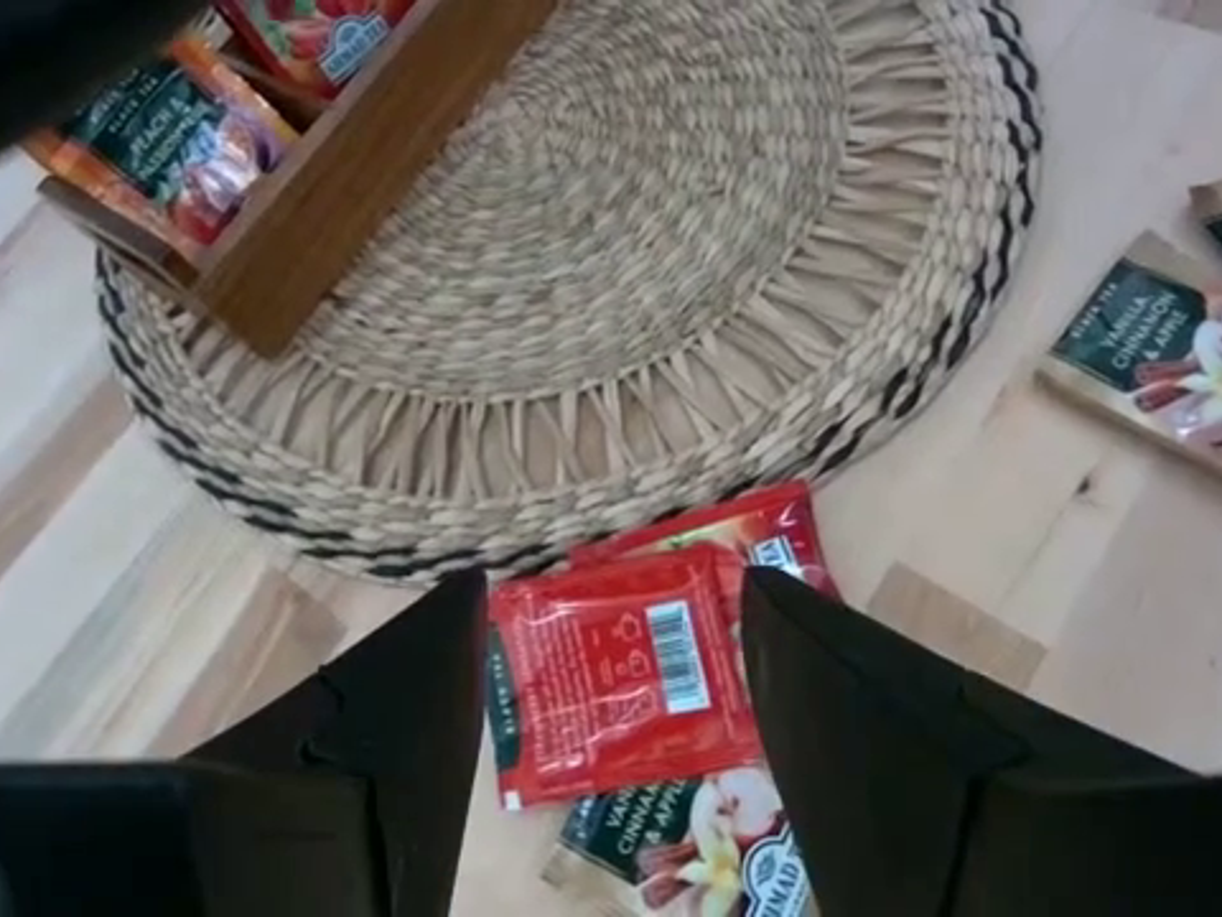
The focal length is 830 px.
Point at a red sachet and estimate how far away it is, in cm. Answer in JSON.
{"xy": [604, 686], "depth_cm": 23.9}
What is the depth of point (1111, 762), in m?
0.059
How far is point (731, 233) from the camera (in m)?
0.292
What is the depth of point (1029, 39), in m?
0.297
